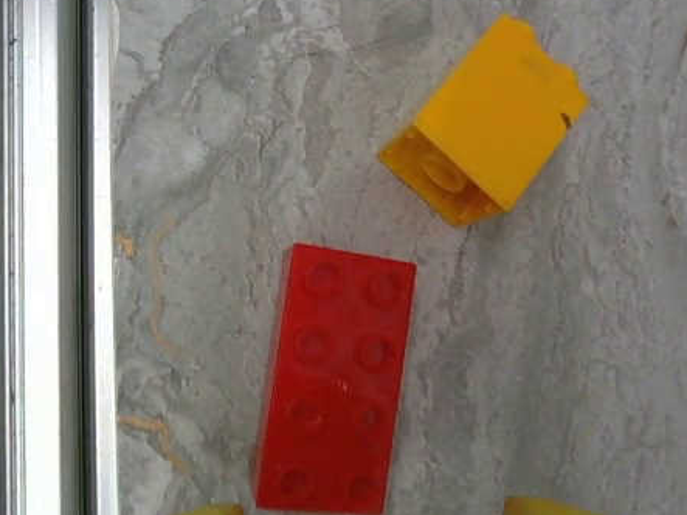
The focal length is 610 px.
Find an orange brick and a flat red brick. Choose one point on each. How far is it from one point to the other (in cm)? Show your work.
Orange brick: pixel (484, 117), depth ≈ 14.5 cm
Flat red brick: pixel (334, 379), depth ≈ 15.0 cm
Difference in the image plane ≈ 7.3 cm
Depth difference = 15.0 - 14.5 = 0.5 cm
Distance = sqrt(difference in the image plane^2 + depth difference^2) = sqrt(7.3^2 + 0.5^2) = 7.3 cm
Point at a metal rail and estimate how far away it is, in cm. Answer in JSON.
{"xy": [27, 238], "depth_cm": 14.5}
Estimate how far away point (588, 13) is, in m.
0.190
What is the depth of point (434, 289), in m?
0.175
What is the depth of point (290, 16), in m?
0.165
